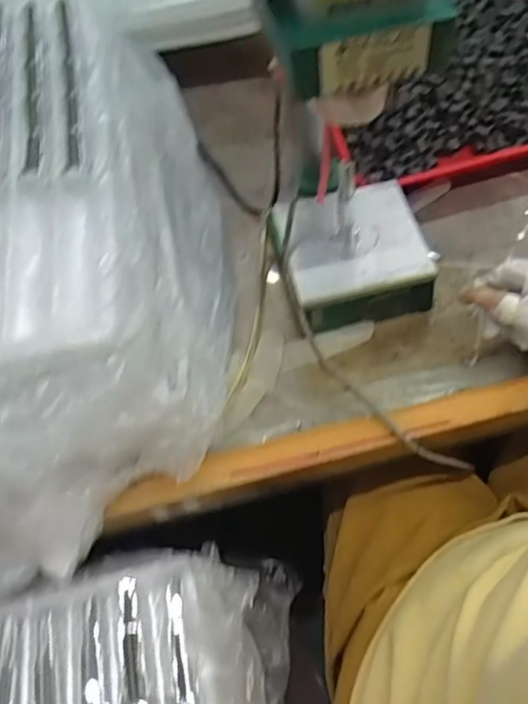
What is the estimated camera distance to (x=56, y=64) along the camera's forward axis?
53.8 centimetres

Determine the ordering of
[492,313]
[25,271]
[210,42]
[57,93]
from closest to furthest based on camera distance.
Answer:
[25,271], [492,313], [57,93], [210,42]

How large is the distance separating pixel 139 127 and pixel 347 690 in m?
0.506

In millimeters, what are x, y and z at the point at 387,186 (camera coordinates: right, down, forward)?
(120, -156, 545)

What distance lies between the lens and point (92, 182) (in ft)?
1.506

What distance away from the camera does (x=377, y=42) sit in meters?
0.322

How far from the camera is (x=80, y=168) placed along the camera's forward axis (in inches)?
18.45

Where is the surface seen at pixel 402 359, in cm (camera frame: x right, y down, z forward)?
(12.5, 0.7, 50.0)

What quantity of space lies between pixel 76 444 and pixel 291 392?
20.5 cm

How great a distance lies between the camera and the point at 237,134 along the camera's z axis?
703 mm

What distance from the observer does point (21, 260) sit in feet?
1.354

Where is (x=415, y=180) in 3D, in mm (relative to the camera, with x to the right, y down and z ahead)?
(156, -172, 576)

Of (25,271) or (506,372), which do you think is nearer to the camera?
(25,271)

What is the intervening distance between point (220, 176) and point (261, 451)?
0.336m

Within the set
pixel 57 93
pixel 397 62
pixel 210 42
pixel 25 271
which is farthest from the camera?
pixel 210 42

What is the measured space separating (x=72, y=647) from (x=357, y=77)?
0.425m

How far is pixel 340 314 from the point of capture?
50.2cm

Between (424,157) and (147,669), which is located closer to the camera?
(147,669)

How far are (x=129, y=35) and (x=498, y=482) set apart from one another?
23.18 inches

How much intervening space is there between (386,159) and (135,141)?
245 millimetres

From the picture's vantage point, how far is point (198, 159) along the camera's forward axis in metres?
0.618

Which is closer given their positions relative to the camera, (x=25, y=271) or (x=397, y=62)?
(x=397, y=62)

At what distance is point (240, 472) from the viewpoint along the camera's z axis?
437 millimetres
